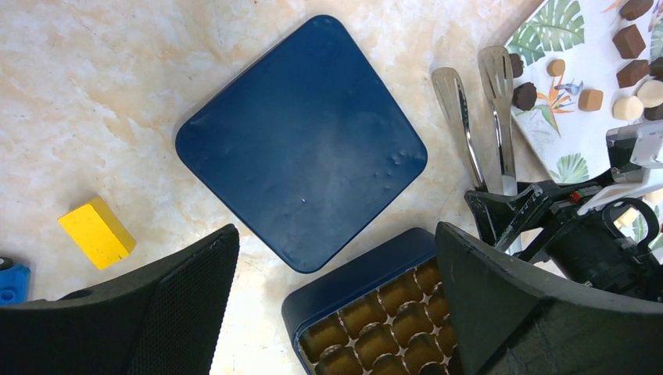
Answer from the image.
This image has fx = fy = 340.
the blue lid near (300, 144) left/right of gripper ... Left
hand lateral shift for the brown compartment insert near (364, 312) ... 2.7 cm to the right
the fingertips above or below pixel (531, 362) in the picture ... Above
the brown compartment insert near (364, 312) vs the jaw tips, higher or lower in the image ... Lower
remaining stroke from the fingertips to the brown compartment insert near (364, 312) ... 3.7 cm
